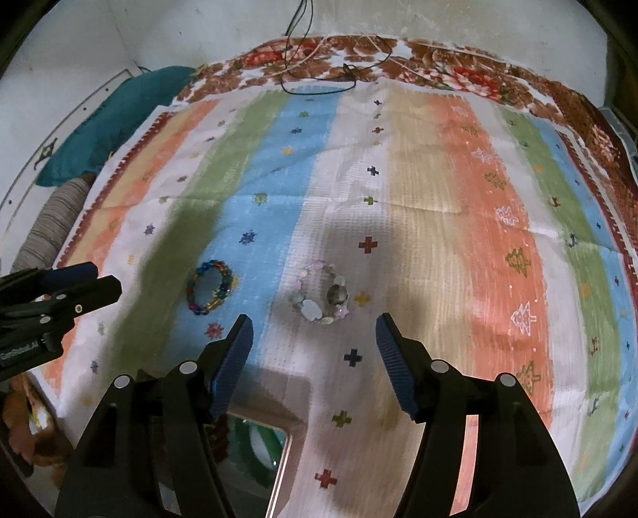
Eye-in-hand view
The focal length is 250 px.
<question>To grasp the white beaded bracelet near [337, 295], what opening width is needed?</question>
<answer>5.3 cm</answer>
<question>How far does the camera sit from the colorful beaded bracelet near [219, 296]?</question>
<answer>25.1 cm</answer>
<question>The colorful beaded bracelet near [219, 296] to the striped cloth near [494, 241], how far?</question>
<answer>32.1 cm</answer>
